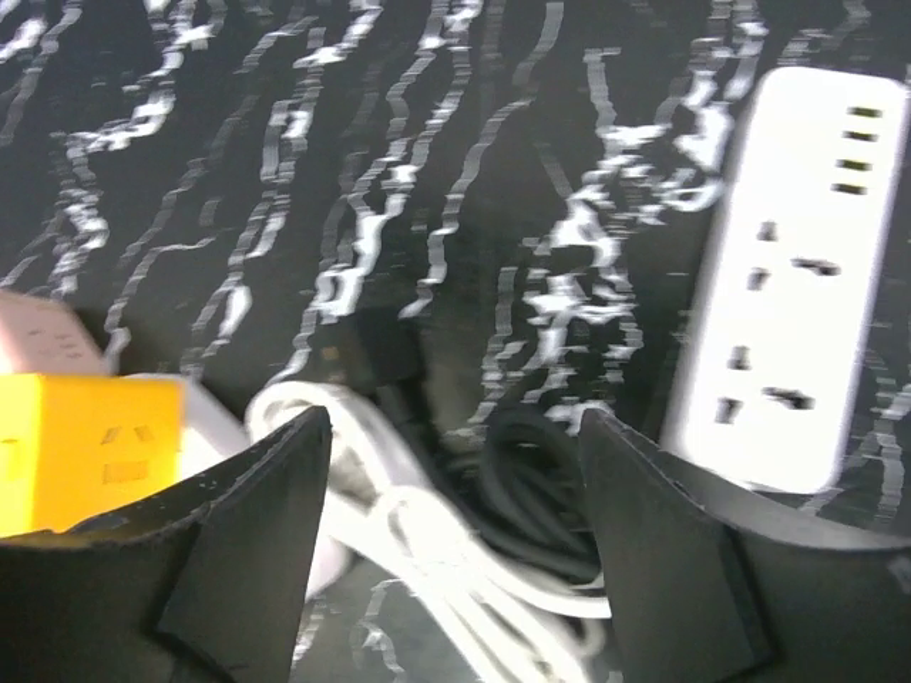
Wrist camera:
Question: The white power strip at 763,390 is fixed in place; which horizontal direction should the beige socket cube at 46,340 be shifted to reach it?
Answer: right

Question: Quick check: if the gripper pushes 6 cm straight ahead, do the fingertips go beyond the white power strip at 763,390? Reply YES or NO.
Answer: YES

